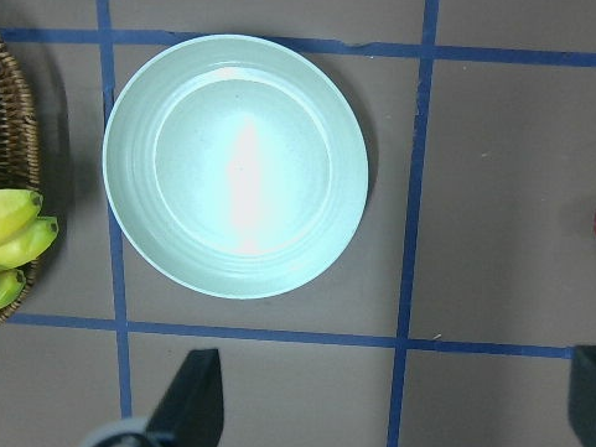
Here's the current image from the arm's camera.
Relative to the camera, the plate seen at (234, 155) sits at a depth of 17.6 inches.
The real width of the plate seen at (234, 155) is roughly 7.8 inches.
